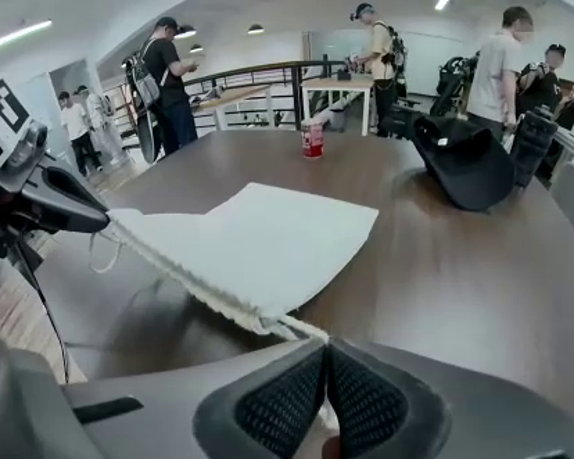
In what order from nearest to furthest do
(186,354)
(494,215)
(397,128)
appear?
(186,354) → (494,215) → (397,128)

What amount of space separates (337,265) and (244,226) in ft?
0.542

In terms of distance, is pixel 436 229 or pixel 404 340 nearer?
pixel 404 340

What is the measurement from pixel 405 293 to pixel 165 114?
2071mm

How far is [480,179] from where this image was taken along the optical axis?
0.972 ft

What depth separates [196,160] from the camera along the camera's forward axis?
628 mm

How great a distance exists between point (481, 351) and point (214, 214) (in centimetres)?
44.0

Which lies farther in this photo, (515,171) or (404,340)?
(515,171)

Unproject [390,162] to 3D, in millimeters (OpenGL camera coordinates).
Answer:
(244, 165, -451)

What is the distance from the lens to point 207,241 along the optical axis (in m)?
0.320

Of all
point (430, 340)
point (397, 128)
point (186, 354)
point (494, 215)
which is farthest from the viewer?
point (397, 128)

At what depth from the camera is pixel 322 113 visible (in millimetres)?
3303

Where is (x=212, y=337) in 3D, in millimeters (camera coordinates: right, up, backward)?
(-86, -118, -218)

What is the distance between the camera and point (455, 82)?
1185 mm

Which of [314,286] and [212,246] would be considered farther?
[212,246]

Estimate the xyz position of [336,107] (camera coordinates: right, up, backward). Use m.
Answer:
(0.773, 2.106, -3.228)

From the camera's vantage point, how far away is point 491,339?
0.468ft

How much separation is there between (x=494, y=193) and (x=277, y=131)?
67.9 centimetres

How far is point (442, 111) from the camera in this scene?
4.558 ft

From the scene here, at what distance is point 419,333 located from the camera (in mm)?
175

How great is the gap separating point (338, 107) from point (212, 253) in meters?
3.823

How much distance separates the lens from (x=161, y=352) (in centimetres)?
21.1

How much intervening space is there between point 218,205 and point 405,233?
1.119ft
